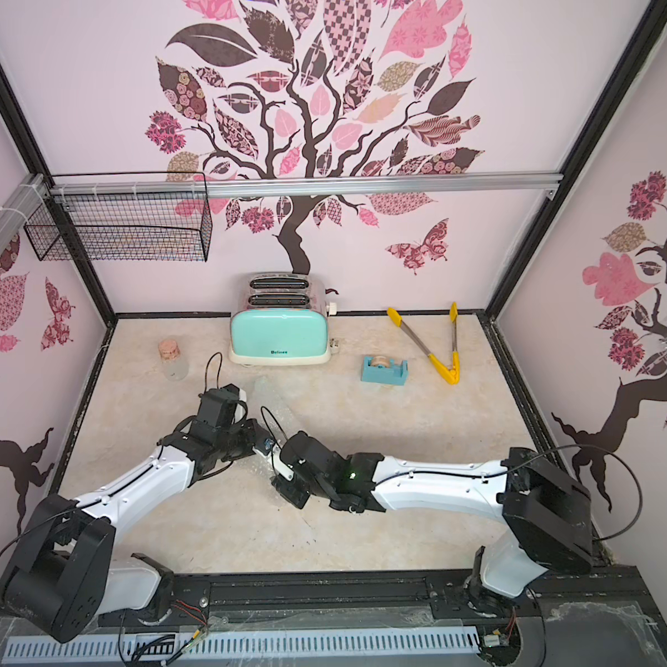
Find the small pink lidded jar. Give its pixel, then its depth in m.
(175, 368), 1.068 m
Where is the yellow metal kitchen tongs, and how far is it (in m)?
(452, 374), 1.062 m
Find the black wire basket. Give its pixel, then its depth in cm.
(71, 221), 100.4 cm
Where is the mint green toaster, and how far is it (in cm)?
(284, 320), 99.1 cm
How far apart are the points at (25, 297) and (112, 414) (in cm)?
33.7
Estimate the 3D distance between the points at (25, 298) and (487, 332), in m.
1.225
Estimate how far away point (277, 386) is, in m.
1.071
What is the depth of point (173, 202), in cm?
93.2
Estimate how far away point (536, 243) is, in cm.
105.6
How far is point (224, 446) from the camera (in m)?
0.724
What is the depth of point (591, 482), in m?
0.896
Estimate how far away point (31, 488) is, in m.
0.886
